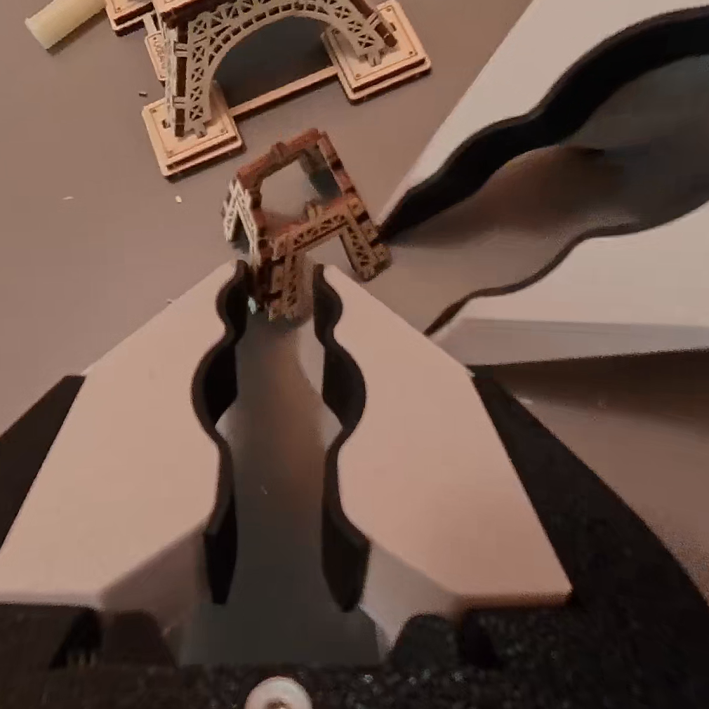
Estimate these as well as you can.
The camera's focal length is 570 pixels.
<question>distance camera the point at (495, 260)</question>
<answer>About 15.3 centimeters.</answer>
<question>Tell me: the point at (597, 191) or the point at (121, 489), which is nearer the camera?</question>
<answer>The point at (121, 489) is nearer.</answer>
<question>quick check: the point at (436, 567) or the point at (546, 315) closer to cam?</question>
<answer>The point at (436, 567) is in front.</answer>
